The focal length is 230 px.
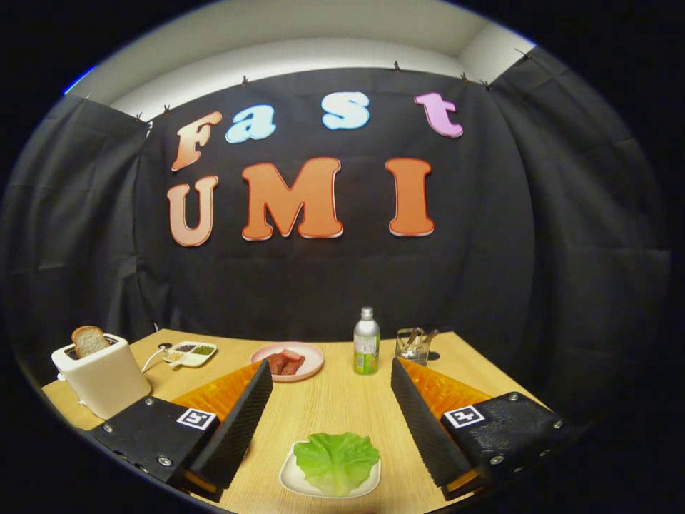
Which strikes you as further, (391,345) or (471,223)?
(471,223)

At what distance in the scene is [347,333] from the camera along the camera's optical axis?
2.670 feet

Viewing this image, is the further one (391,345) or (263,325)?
(263,325)

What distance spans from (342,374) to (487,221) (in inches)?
30.64

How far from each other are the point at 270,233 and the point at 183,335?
1.840 ft

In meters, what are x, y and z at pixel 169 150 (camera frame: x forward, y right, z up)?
(0.865, -0.908, 0.672)

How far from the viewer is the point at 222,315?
2.824ft

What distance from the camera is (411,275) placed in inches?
31.35

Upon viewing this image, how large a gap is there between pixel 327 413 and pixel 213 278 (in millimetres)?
753

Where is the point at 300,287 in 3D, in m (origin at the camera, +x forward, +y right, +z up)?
(0.822, -0.152, -0.124)

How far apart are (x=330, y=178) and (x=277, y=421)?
0.830 meters

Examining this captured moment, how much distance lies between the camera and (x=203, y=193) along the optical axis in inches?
33.31

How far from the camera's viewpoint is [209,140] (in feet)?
2.770

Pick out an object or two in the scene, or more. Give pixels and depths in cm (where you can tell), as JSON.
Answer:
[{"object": "pink plate", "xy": [312, 365], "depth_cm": 54.1}, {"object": "toaster", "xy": [102, 375]}, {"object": "leafy greens", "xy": [337, 461]}, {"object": "small white tray", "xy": [292, 480]}, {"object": "wooden table", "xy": [340, 407], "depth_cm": 37.3}]

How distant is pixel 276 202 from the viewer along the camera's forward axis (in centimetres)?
81.4

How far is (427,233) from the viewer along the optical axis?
788 millimetres

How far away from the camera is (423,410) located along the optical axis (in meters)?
0.075

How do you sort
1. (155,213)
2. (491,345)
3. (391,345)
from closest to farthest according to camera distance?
(391,345) < (491,345) < (155,213)
